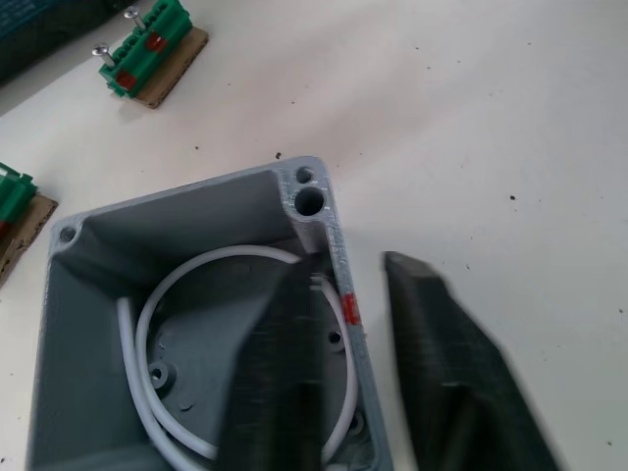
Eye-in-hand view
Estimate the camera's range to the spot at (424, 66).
About 14.6 cm from the camera.
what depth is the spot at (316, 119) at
Estimated at 14.5 cm.
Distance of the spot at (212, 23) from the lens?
About 17.8 cm.
